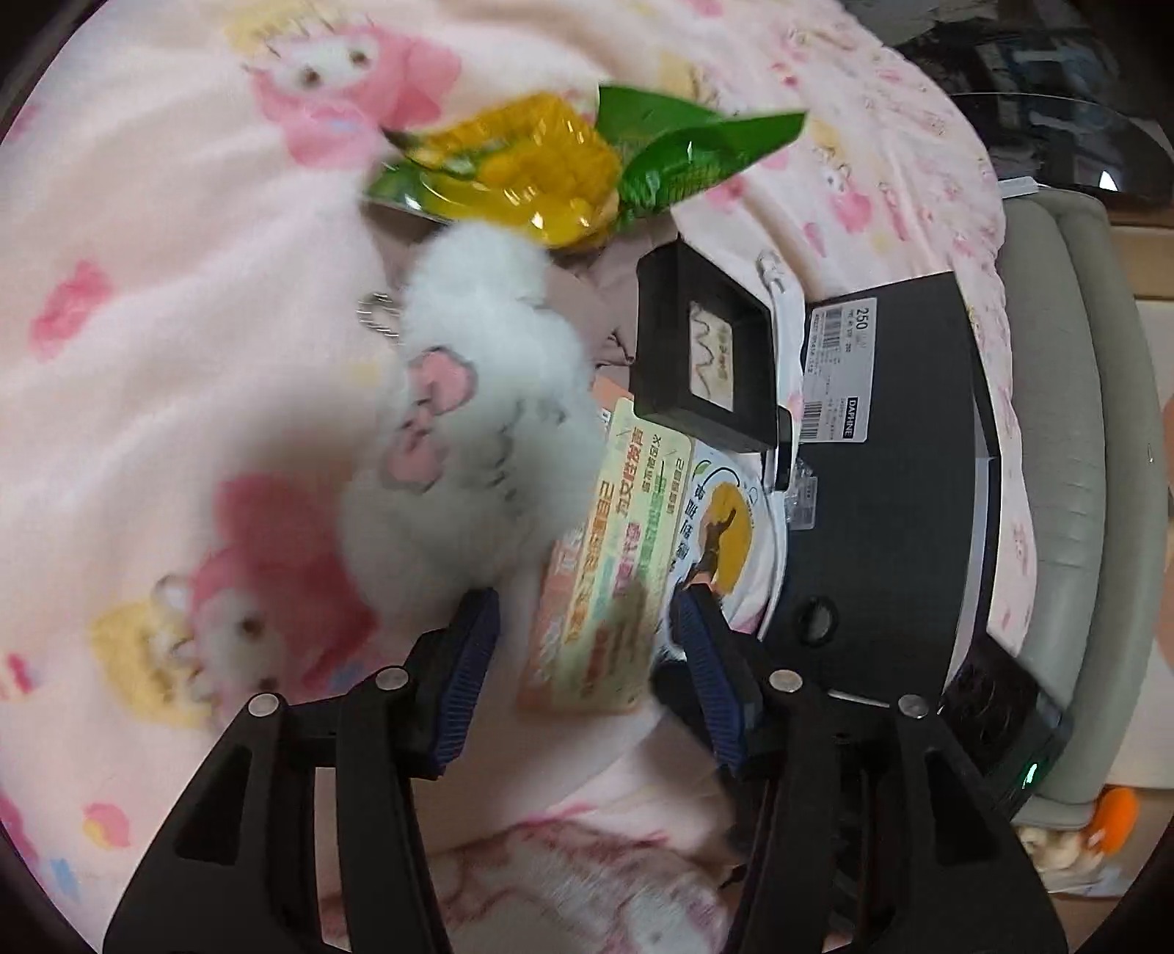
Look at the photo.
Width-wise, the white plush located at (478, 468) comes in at 6.1 cm.
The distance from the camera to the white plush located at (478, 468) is 10.9 cm.
